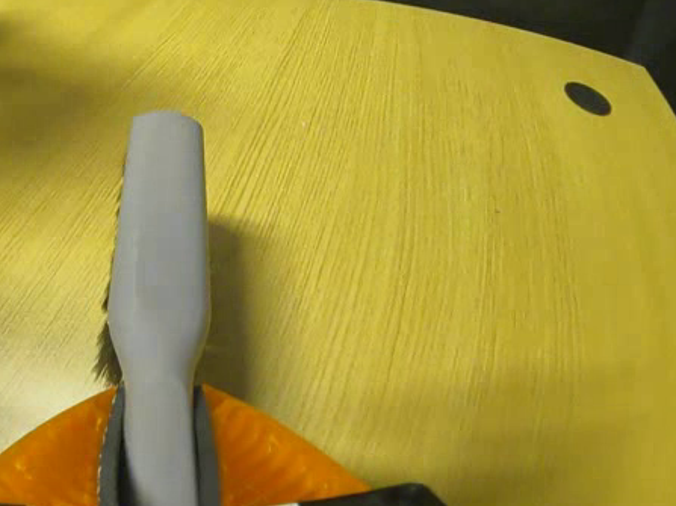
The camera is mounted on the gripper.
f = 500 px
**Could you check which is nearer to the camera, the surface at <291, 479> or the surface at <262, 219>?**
The surface at <291, 479> is closest.

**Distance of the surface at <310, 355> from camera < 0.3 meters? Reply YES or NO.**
YES

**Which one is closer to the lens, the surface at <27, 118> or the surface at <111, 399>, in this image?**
That would be the surface at <111, 399>.

